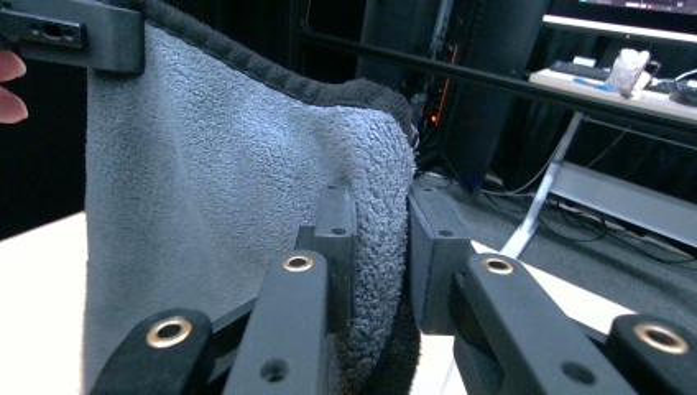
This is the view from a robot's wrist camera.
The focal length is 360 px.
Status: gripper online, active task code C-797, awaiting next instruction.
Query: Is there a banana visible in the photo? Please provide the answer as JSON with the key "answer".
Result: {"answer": "no"}
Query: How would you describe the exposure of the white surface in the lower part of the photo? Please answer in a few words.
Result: Very bright and overexposed.
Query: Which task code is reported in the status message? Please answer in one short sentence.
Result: The reported task code is C-797.
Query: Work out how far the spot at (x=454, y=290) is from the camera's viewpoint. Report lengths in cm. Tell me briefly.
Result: The camera sees the spot at (x=454, y=290) at a depth of 7.4 cm.
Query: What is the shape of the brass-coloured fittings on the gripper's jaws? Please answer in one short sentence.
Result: The brass-coloured fittings are ring-shaped.
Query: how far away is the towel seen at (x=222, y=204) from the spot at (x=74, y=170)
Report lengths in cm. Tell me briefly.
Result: The spot at (x=74, y=170) and the towel seen at (x=222, y=204) sit about 107.8 cm from each other.
